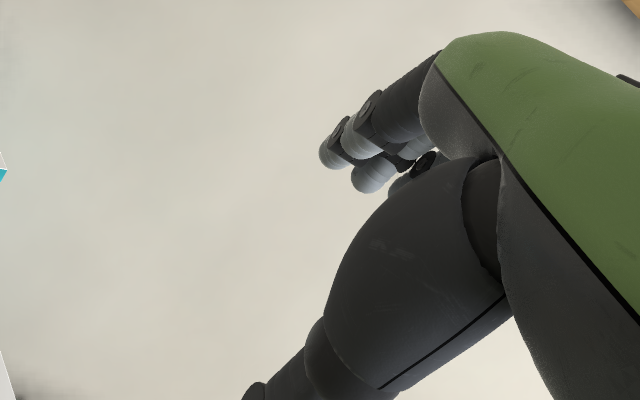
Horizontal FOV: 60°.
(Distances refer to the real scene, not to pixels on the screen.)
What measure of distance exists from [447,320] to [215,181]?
0.300 metres

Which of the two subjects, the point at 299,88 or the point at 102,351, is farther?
the point at 102,351

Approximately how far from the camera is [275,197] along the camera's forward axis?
0.385 meters

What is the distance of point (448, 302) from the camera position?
90 millimetres

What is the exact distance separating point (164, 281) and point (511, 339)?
289 millimetres

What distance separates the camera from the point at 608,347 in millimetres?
60

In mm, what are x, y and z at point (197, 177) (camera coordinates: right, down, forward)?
(-83, -15, 373)

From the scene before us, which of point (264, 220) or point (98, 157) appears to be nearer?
point (98, 157)

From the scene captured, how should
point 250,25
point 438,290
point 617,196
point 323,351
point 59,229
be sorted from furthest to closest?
point 59,229, point 250,25, point 323,351, point 438,290, point 617,196

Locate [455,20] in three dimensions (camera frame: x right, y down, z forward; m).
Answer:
(0.082, -0.108, 0.333)

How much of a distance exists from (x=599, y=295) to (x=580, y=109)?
0.030m

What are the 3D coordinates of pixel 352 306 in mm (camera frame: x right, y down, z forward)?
(6, 20, 101)

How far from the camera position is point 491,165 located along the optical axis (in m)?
0.091

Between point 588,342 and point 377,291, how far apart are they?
0.129 feet

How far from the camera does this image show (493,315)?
0.091 meters

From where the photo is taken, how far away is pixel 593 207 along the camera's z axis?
6.6cm

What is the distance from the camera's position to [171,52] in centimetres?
33.1

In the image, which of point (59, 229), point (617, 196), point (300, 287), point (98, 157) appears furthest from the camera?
point (300, 287)

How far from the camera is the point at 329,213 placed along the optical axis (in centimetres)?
39.4

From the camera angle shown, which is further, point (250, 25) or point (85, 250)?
point (85, 250)

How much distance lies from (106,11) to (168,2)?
3.6cm

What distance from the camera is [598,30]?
1.122ft

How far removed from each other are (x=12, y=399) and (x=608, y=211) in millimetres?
256
